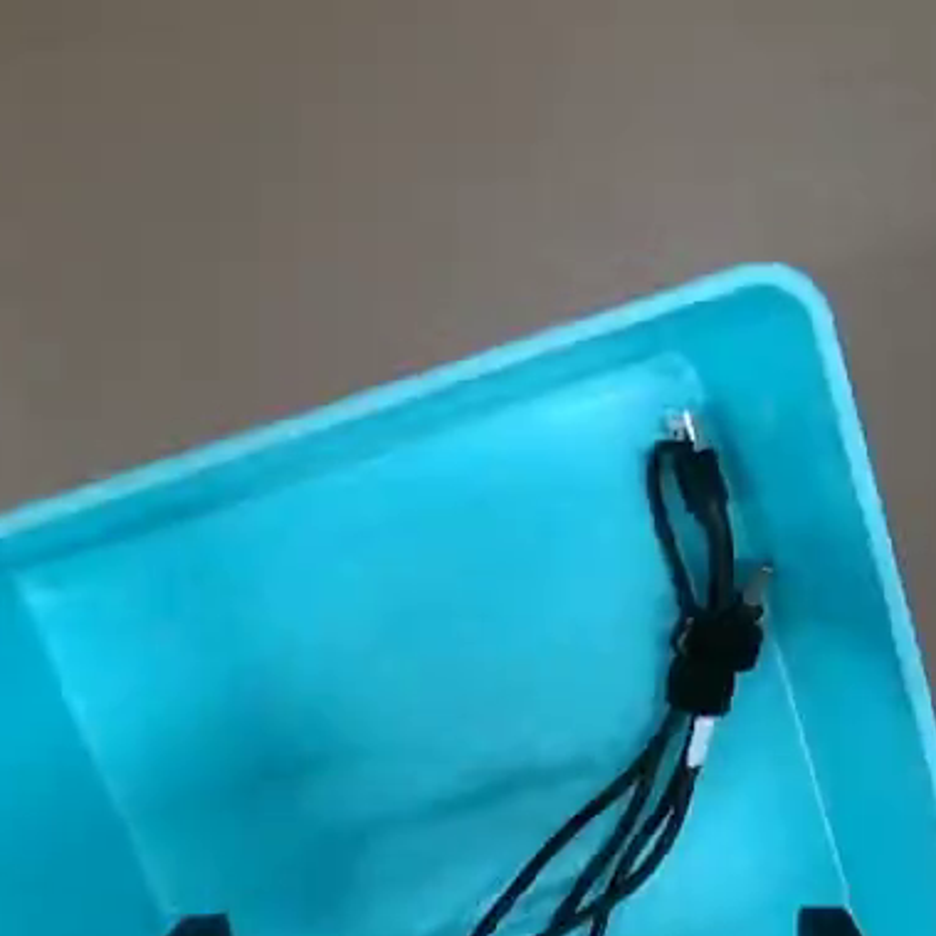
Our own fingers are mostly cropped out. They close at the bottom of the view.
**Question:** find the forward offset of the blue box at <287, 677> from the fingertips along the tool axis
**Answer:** 159 mm

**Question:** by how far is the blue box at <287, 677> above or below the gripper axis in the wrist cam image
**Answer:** up 5 mm

